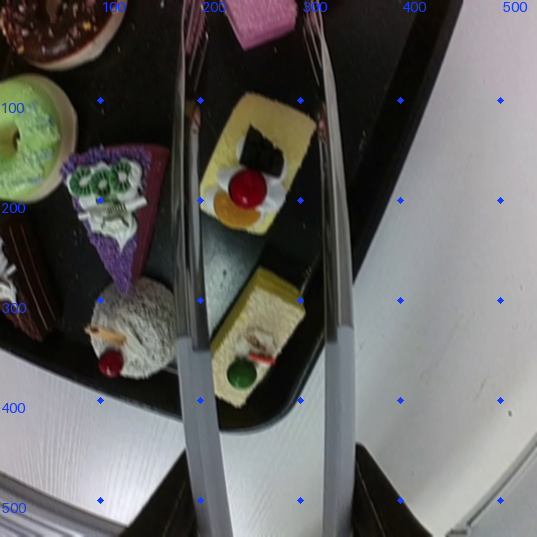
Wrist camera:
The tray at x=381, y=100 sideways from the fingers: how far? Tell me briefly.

About 2.2 in to the right, I think.

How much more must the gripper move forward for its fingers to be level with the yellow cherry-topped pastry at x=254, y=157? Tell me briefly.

About 3.1 in.

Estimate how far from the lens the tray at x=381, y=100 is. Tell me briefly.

That's 7.1 in.

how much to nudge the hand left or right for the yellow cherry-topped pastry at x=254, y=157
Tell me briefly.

From here, 0.3 in to the left.

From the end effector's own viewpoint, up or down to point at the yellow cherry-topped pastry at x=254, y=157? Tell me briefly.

Head up to aim at the yellow cherry-topped pastry at x=254, y=157.

